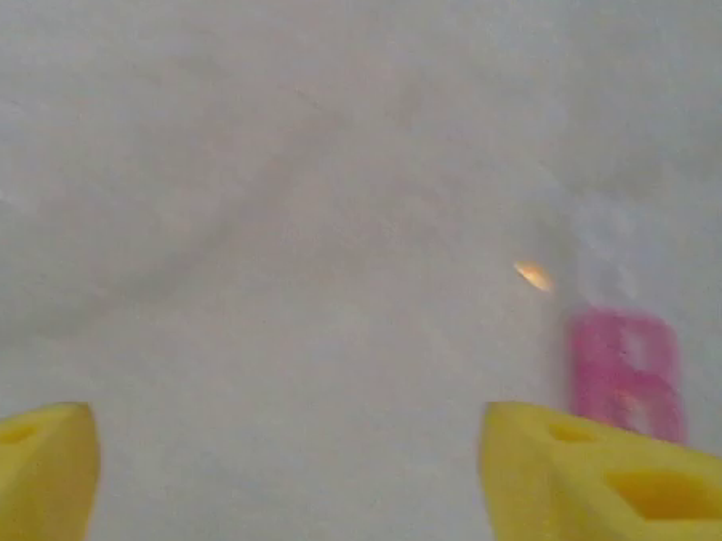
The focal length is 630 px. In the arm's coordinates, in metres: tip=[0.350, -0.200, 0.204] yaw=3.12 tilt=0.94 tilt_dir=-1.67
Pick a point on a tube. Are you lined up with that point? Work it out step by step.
Tube: at (625, 373)
Where the gripper would land if it went straight down: (239, 494)
Offset right in the image ≈ 0.175 m
Offset up in the image ≈ 0.049 m
Image right, in the arm's axes = (cos(yaw), sin(yaw)) = (cos(3.12), sin(3.12)) = (-1.000, 0.022)
Image up, in the arm's axes = (-sin(yaw), cos(yaw)) = (-0.022, -1.000)
Move = offset right * image right + offset up * image up = 0.175 * (-1.000, 0.022) + 0.049 * (-0.022, -1.000) = (-0.176, -0.045) m
Target = tip + move = (0.350, -0.200) + (-0.176, -0.045) = (0.174, -0.245) m
Length of the move = sqrt((-0.176)^2 + (-0.045)^2) = 0.182 m
Lined up (within 0.02 m)? 0.182 >= 0.02, so no
